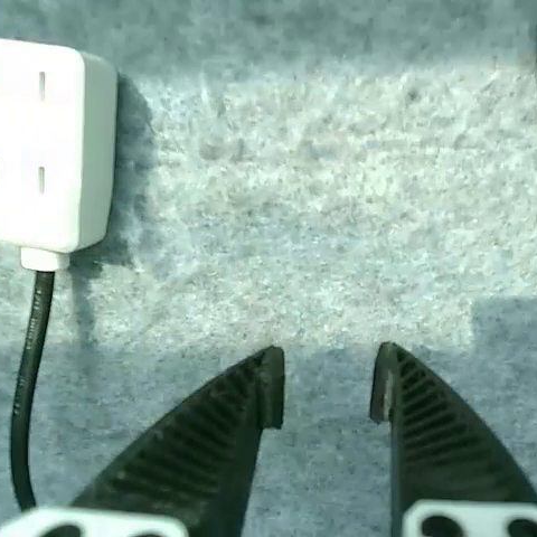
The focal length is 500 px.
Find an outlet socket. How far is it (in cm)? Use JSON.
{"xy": [37, 140], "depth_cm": 11.9}
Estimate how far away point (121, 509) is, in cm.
7.5
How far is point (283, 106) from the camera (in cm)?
13.4
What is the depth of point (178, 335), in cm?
15.4
